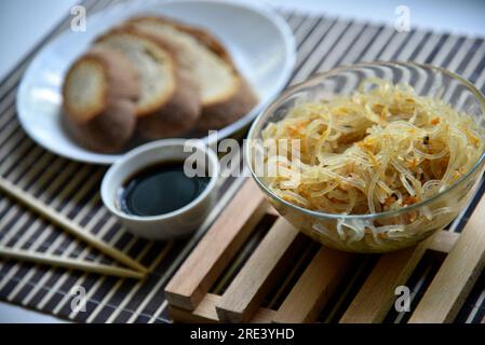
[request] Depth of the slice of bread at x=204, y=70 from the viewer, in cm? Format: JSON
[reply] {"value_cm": 88.7}
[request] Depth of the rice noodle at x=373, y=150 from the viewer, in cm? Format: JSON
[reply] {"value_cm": 68.7}
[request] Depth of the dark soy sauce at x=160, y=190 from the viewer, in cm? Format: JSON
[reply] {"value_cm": 78.5}
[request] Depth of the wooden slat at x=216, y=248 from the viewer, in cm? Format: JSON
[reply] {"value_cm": 74.2}
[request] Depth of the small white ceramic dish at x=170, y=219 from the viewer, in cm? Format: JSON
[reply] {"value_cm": 75.3}
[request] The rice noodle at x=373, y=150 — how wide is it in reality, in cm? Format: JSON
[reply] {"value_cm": 13.0}
